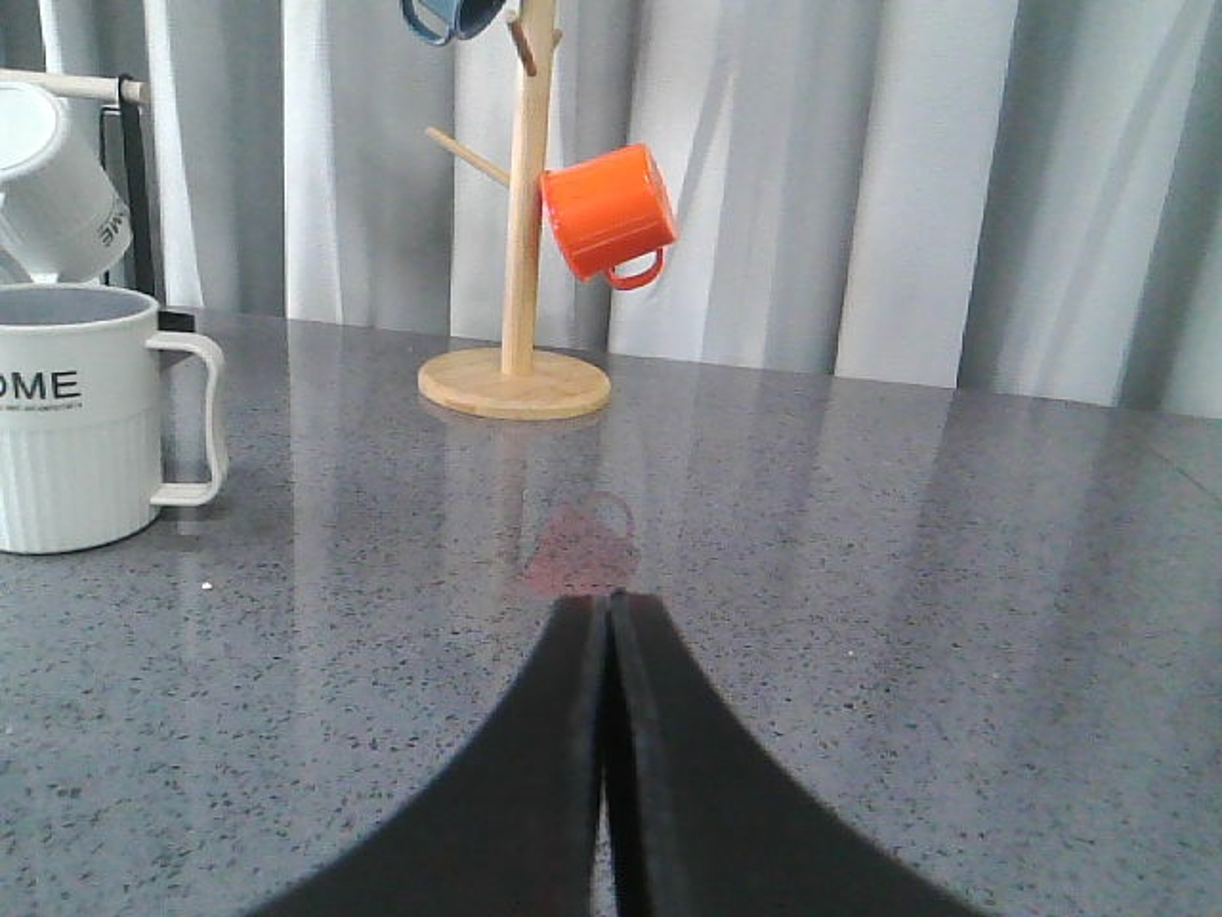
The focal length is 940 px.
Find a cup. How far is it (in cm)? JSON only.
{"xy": [83, 413], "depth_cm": 37.2}
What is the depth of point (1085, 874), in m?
0.272
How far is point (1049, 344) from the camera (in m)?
0.733
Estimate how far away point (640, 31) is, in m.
0.696
